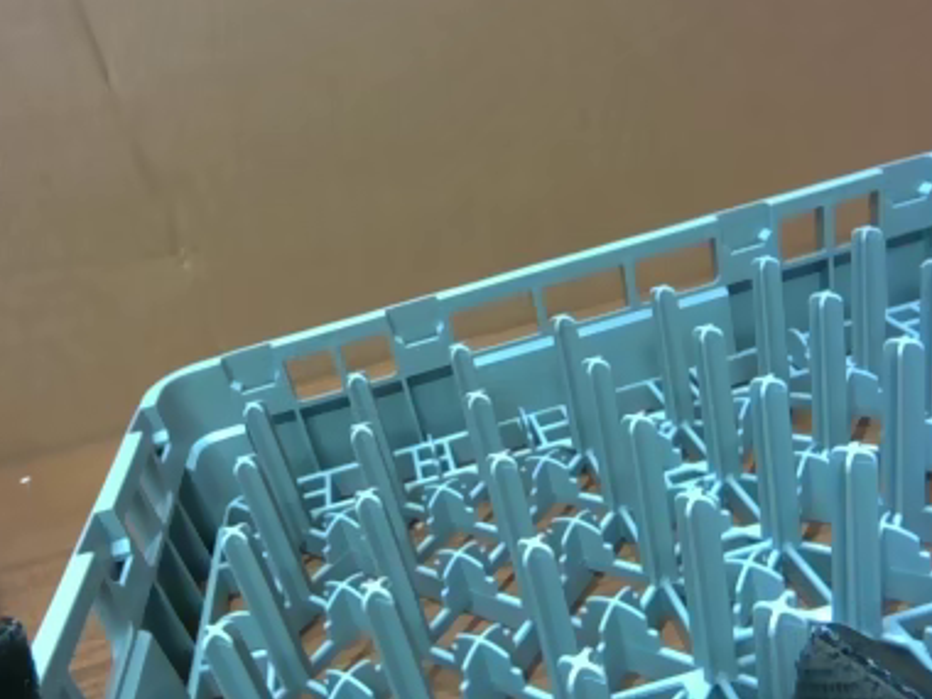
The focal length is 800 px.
Query: Is the grey dish rack at [616, 499] leftward or rightward of the gripper?
Result: Right, judging by the image.
Query: how far ahead of the gripper tips is the grey dish rack at [616, 499] along its axis
Result: 0.266 meters ahead.
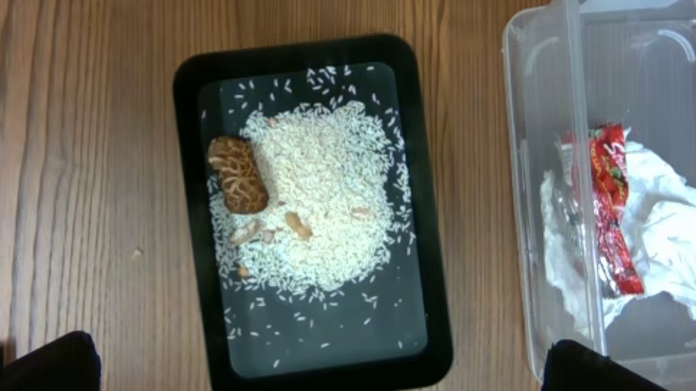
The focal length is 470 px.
Query: Is the black tray at [432, 364] leftward or rightward of the gripper?
Result: Right, judging by the image.
Query: how far ahead of the gripper tips is the black tray at [432, 364] along its axis
Result: 0.218 meters ahead.
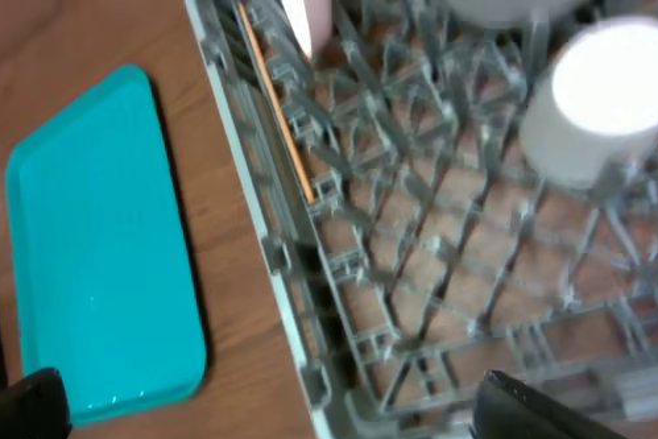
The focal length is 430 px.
Query: Is the cup at [608, 98] leftward or rightward of the gripper?
Result: Right, judging by the image.
Query: how far ahead of the gripper tips is the cup at [608, 98] along its axis
Result: 0.152 meters ahead.
